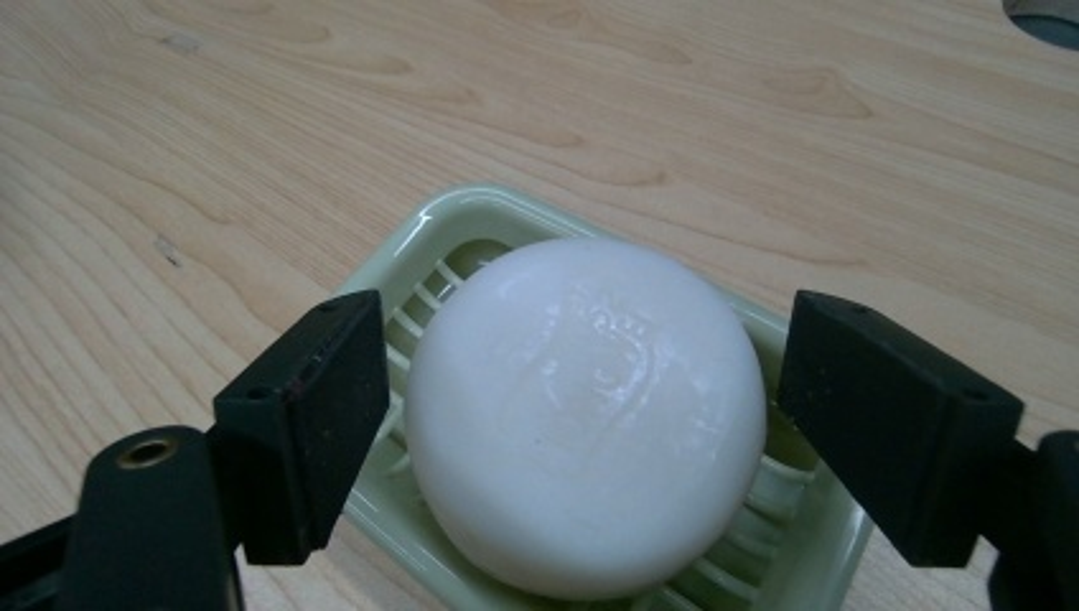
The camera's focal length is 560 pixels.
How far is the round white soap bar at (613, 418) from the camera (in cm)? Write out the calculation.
Real size ≈ 6.1 cm
Edges: (405, 418), (764, 418)
Apparent size = 764 − 405 = 359 px
Distance from the camera = focal length × real size / apparent size = 560 × 6.1 / 359 = 9.5 cm
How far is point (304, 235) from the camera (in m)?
0.187
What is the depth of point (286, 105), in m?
0.224
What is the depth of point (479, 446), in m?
0.091
